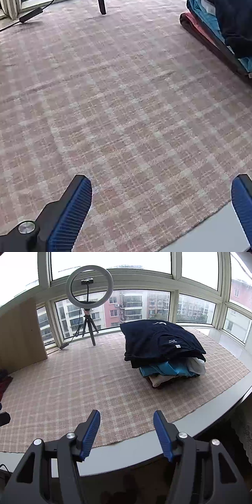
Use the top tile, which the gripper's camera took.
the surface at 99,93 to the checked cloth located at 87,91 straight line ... 0.9 in
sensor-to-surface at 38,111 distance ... 15.3 in
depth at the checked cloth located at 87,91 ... 16.5 in
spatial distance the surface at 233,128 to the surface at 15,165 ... 14.2 in
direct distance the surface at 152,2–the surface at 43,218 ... 27.5 in
